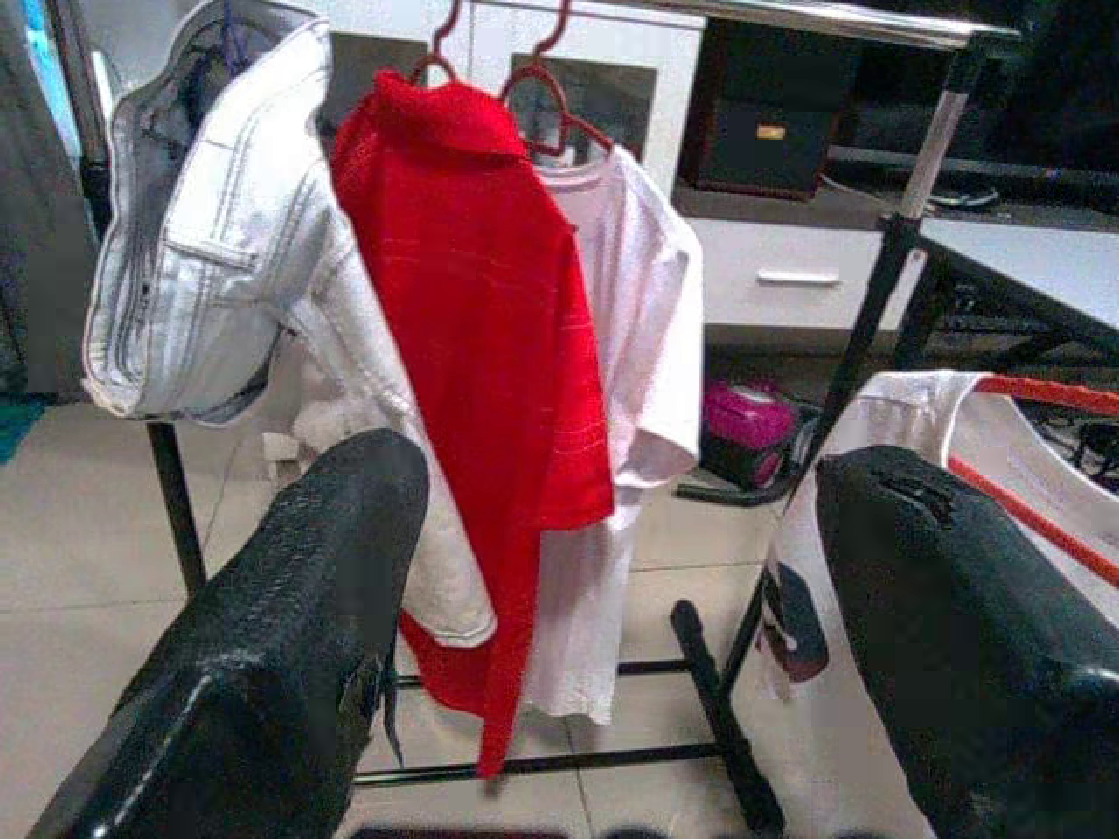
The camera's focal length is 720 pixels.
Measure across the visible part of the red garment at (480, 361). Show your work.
True size ≈ 50.9 cm
Opposite edges: (438, 90), (526, 657)
Apparent size = √((526 - 438)² + (657 - 90)²) = 574 px
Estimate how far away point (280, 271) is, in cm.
48.1
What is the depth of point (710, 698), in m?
1.07
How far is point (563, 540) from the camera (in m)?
0.66
